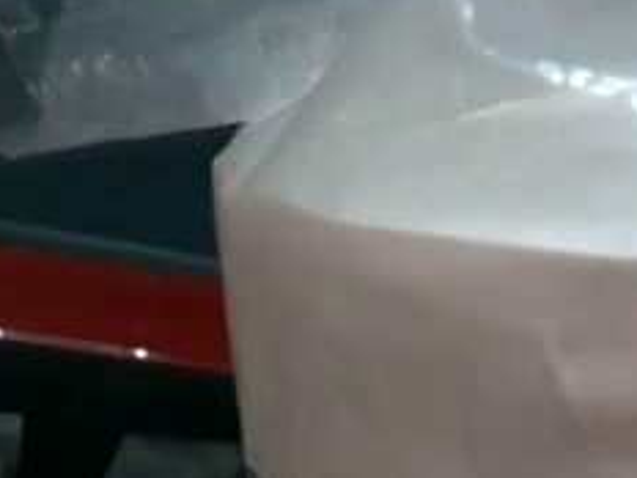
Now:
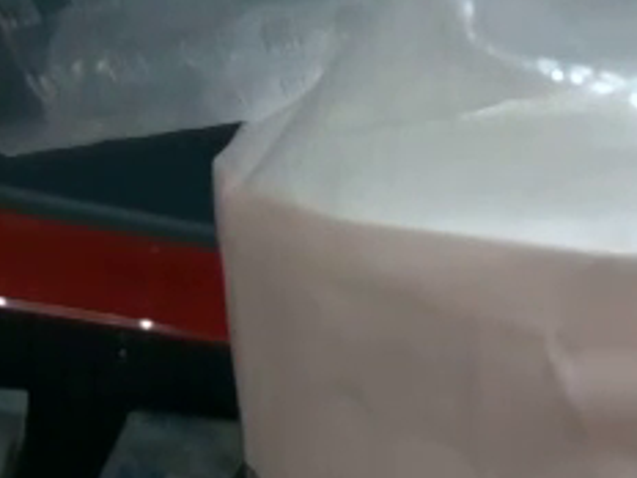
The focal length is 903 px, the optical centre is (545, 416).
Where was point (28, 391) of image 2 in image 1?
[23, 415]
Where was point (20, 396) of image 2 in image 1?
[15, 421]
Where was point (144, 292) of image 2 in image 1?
[139, 322]
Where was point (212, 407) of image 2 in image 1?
[206, 431]
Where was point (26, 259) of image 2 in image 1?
[21, 290]
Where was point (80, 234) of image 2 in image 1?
[75, 265]
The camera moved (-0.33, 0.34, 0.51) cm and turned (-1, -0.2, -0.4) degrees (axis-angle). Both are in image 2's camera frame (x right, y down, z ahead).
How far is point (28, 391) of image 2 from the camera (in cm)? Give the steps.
Match in image 1: (23, 415)
Lens distortion: small
Corrected for the turn = (23, 415) rotated by (1, 0.2, 0.4) degrees = (27, 396)
Disparity in y = 396 - 391 = 5 px, too small to triangulate
Depth ≈ 70.7 cm
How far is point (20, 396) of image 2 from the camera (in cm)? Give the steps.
Match in image 1: (15, 421)
Lens distortion: small
Corrected for the turn = (15, 421) rotated by (1, 0.2, 0.4) degrees = (19, 402)
Disparity in y = 402 - 396 = 6 px, too small to triangulate
Depth ≈ 70.1 cm
